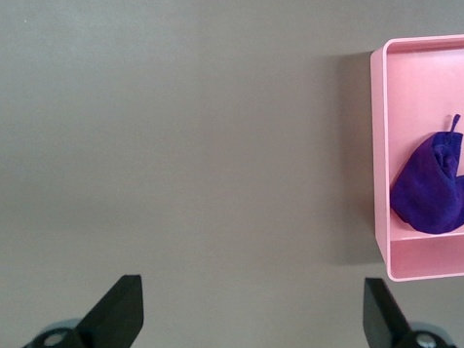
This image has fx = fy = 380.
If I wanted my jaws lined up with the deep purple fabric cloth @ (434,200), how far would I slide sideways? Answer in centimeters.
Right 23 centimeters.
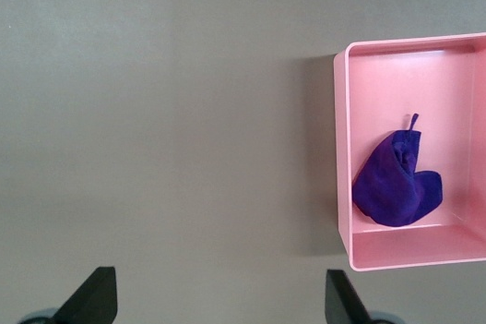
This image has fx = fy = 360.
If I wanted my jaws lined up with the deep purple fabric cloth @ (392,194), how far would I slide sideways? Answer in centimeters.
Right 23 centimeters.
